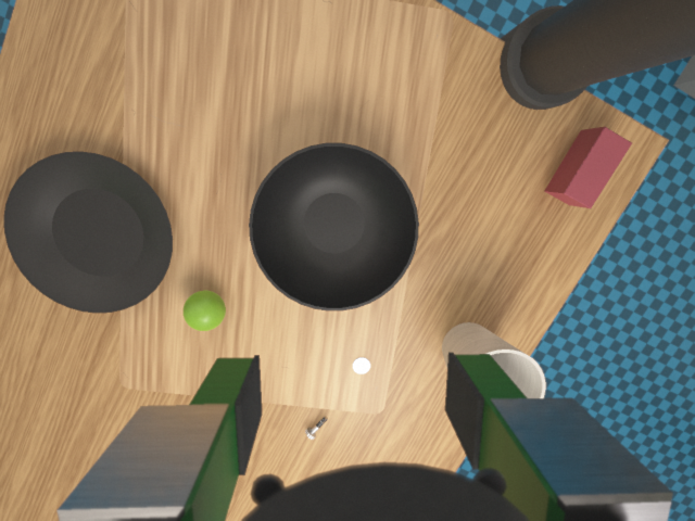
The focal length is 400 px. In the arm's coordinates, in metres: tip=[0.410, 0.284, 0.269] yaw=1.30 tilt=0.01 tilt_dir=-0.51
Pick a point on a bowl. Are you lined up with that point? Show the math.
Bowl: at (333, 227)
Spot straight below the gripper: (338, 232)
Gap right in the picture ~ -0.004 m
Gap up in the picture ~ 0.005 m
Picture right, in the arm's axes = (cos(yaw), sin(yaw)) = (cos(1.30), sin(1.30)) = (0.267, 0.964)
Picture up, in the arm's axes = (-sin(yaw), cos(yaw)) = (-0.964, 0.267)
Move = gap right * picture right + gap up * picture up = -0.004 * (0.267, 0.964) + 0.005 * (-0.964, 0.267) = (-0.006, -0.003) m
New position = tip + move = (0.410, 0.284) + (-0.006, -0.003) = (0.404, 0.281) m
Distance to move = sqrt((-0.006)**2 + (-0.003)**2) = 0.007 m
Lined up (within 0.02 m)? 0.007 < 0.02, so yes
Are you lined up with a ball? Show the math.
Ball: at (204, 310)
Spot straight below the gripper: (338, 232)
Gap right in the picture ~ -0.135 m
Gap up in the picture ~ -0.074 m
Picture right, in the arm's axes = (cos(yaw), sin(yaw)) = (cos(1.30), sin(1.30)) = (0.267, 0.964)
Picture up, in the arm's axes = (-sin(yaw), cos(yaw)) = (-0.964, 0.267)
Move = gap right * picture right + gap up * picture up = -0.135 * (0.267, 0.964) + (-0.074) * (-0.964, 0.267) = (0.035, -0.150) m
New position = tip + move = (0.410, 0.284) + (0.035, -0.150) = (0.445, 0.134) m
Distance to move = sqrt(0.035**2 + (-0.150)**2) = 0.154 m
Lined up (within 0.02 m)? 0.154 >= 0.02, so no
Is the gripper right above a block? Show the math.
Block: at (588, 166)
Spot straight below the gripper: (338, 232)
Gap right in the picture ~ 0.241 m
Gap up in the picture ~ 0.069 m
Picture right, in the arm's axes = (cos(yaw), sin(yaw)) = (cos(1.30), sin(1.30)) = (0.267, 0.964)
Picture up, in the arm's axes = (-sin(yaw), cos(yaw)) = (-0.964, 0.267)
Move = gap right * picture right + gap up * picture up = 0.241 * (0.267, 0.964) + 0.069 * (-0.964, 0.267) = (-0.002, 0.251) m
New position = tip + move = (0.410, 0.284) + (-0.002, 0.251) = (0.408, 0.535) m
Distance to move = sqrt((-0.002)**2 + 0.251**2) = 0.251 m
Lined up (within 0.02 m)? 0.251 >= 0.02, so no
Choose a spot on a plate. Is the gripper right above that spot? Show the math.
Plate: at (88, 232)
Spot straight below the gripper: (338, 232)
Gap right in the picture ~ -0.261 m
Gap up in the picture ~ 0.000 m
Picture right, in the arm's axes = (cos(yaw), sin(yaw)) = (cos(1.30), sin(1.30)) = (0.267, 0.964)
Picture up, in the arm's axes = (-sin(yaw), cos(yaw)) = (-0.964, 0.267)
Move = gap right * picture right + gap up * picture up = -0.261 * (0.267, 0.964) + 0.000 * (-0.964, 0.267) = (-0.070, -0.252) m
New position = tip + move = (0.410, 0.284) + (-0.070, -0.252) = (0.340, 0.032) m
Distance to move = sqrt((-0.070)**2 + (-0.252)**2) = 0.262 m
Lined up (within 0.02 m)? 0.262 >= 0.02, so no
